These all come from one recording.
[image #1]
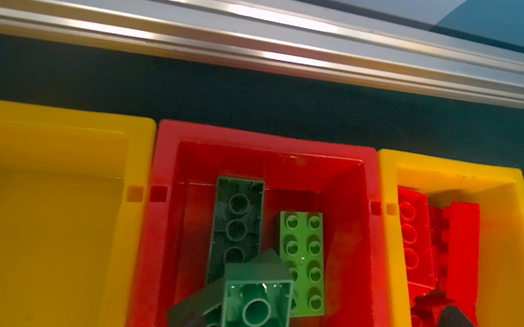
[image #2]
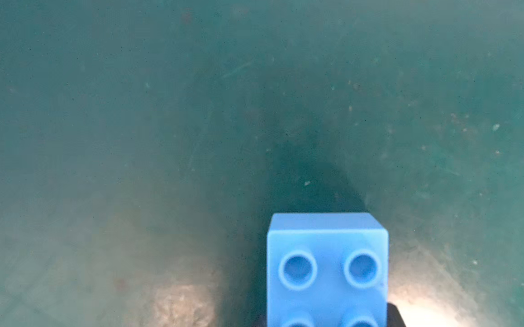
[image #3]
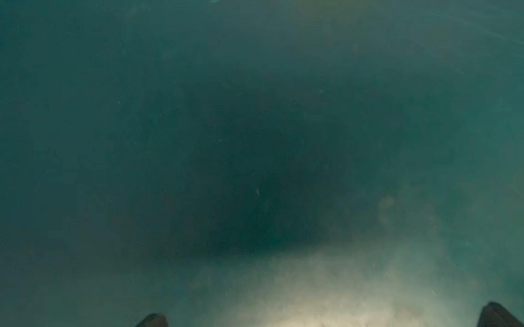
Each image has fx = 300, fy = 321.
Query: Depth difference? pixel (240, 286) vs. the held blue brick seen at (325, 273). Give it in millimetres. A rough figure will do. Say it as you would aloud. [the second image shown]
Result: Twenty-two millimetres.
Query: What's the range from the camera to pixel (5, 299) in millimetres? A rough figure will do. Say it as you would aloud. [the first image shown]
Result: One hundred ninety-five millimetres.
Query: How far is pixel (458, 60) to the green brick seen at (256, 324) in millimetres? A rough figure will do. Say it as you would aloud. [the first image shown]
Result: Two hundred thirty-seven millimetres.
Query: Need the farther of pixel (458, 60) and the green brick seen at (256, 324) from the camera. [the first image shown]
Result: Pixel (458, 60).
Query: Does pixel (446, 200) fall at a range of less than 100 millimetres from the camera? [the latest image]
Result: No.
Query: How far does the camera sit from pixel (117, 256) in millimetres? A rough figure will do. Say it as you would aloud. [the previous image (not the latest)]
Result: One hundred seven millimetres.
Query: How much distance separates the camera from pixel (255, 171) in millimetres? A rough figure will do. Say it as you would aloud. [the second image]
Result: Ninety-nine millimetres.
